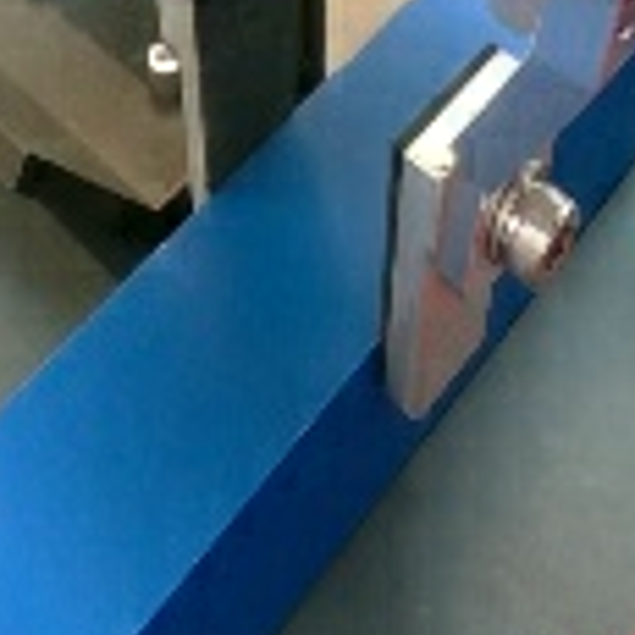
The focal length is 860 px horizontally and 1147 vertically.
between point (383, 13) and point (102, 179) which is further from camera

The more distant is point (383, 13).

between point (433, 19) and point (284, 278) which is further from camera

The more distant is point (433, 19).

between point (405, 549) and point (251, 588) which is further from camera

The more distant is point (405, 549).

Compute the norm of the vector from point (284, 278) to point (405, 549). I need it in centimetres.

Best guess: 4.8 centimeters.

